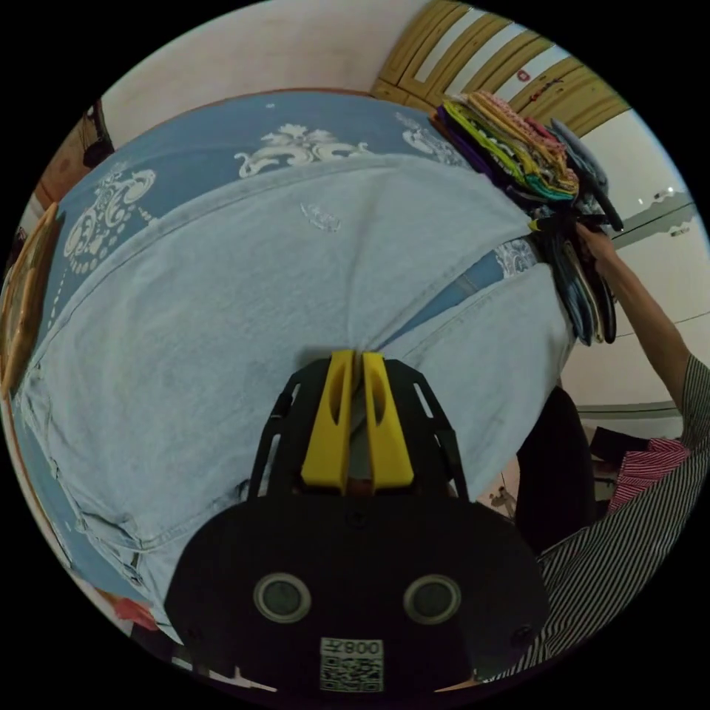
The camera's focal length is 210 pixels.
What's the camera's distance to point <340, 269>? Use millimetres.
247 millimetres
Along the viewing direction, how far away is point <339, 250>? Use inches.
9.9 inches
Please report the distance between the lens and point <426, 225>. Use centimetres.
30.8 centimetres
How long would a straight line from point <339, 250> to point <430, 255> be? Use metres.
0.149 metres
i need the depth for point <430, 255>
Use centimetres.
29.5 centimetres
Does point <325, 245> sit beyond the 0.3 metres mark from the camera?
no
